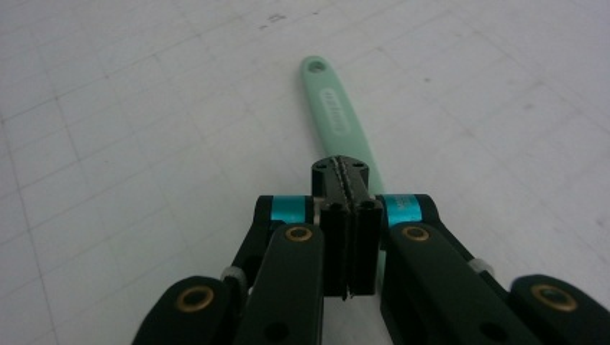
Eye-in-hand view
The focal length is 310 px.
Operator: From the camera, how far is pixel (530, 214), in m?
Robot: Depth: 0.114 metres.
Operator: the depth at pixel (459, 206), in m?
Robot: Depth: 0.116 metres.
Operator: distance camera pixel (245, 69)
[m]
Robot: It's 0.147 metres away.
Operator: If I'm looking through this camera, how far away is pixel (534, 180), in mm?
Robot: Around 120 millimetres.
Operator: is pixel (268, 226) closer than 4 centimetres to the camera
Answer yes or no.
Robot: No
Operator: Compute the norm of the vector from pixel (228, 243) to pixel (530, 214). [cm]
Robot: Straight line: 11.0 centimetres.
